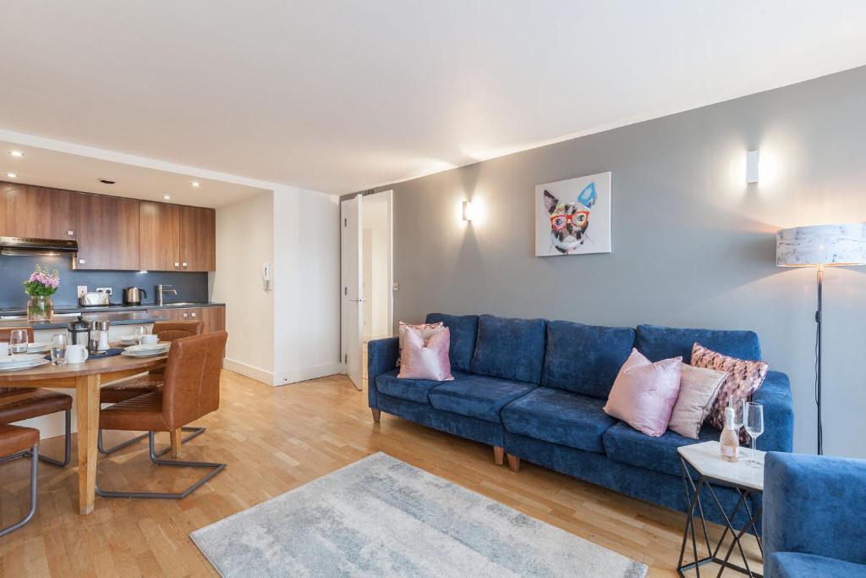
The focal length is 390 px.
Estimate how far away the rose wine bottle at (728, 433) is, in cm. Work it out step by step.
Opposite edges: (729, 406), (729, 461)
True size ≈ 23.1 cm
Size in the image = 461 - 406 = 55 px
Distance = focal length × true size / size in the image = 390 × 23.1 / 55 = 163.8 cm
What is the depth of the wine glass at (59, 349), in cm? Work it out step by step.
Opposite edges: (59, 333), (57, 365)
True size ≈ 18.7 cm
Size in the image = √((59 - 57)² + (365 - 333)²) = 32 px
Distance = focal length × true size / size in the image = 390 × 18.7 / 32 = 227.9 cm
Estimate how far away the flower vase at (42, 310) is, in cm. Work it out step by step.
Opposite edges: (40, 295), (40, 322)
True size ≈ 26.2 cm
Size in the image = 322 - 295 = 27 px
Distance = focal length × true size / size in the image = 390 × 26.2 / 27 = 378.4 cm
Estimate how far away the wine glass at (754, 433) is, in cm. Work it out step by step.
Opposite edges: (752, 401), (756, 466)
True size ≈ 26.6 cm
Size in the image = √((756 - 752)² + (466 - 401)²) = 65 px
Distance = focal length × true size / size in the image = 390 × 26.6 / 65 = 159.6 cm
